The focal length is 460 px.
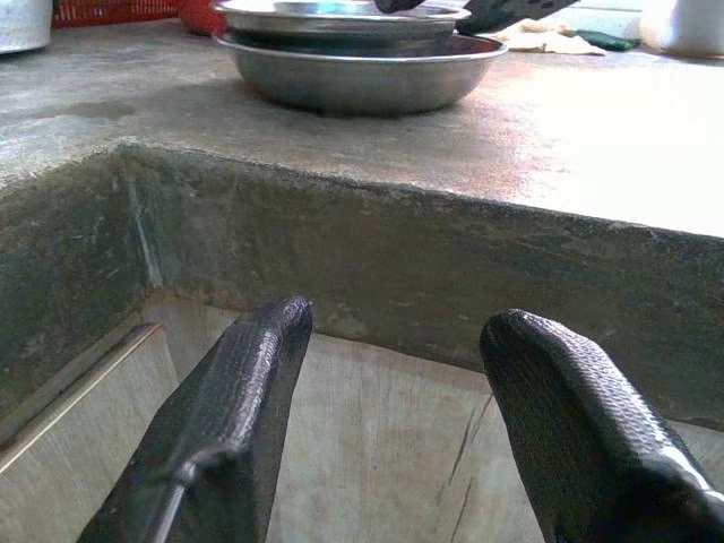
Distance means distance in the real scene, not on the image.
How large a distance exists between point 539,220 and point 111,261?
0.171 meters

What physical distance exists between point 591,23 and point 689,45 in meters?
0.143

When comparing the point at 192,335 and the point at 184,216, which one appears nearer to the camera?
the point at 184,216

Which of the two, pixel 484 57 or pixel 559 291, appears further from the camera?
pixel 484 57

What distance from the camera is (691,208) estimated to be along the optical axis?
0.153 metres

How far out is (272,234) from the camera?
188 millimetres

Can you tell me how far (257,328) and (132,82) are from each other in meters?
0.279

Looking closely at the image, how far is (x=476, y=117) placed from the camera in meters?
0.247

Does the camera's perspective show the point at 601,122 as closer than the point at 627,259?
No

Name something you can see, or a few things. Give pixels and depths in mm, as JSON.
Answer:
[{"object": "bowls", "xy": [356, 62], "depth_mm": 200}]

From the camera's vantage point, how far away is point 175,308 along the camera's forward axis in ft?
0.760

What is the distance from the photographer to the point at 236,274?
0.678 ft

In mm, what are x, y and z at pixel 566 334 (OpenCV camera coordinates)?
(37, 11, 83)

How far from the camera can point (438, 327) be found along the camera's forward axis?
0.615ft

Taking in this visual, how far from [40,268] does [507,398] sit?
6.43 inches

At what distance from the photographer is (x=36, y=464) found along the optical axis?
0.182 metres

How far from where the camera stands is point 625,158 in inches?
7.75

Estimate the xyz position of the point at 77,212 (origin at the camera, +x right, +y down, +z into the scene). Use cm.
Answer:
(-10.8, -2.3, 17.4)
